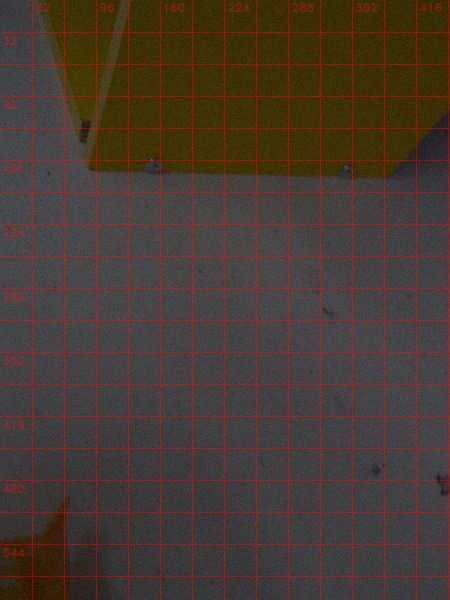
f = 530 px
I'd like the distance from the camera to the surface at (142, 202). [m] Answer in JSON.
{"answer_m": 0.290}

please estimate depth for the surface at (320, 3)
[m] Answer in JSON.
{"answer_m": 0.249}

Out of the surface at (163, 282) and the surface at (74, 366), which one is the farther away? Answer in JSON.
{"answer": "surface at (163, 282)"}

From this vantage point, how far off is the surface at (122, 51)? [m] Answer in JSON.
{"answer_m": 0.237}

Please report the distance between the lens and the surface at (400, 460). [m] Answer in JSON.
{"answer_m": 0.258}

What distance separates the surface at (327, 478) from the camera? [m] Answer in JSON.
{"answer_m": 0.237}

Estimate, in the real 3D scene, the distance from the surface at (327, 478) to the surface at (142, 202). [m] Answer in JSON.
{"answer_m": 0.165}

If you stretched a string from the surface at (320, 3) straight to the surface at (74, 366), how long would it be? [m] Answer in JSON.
{"answer_m": 0.189}

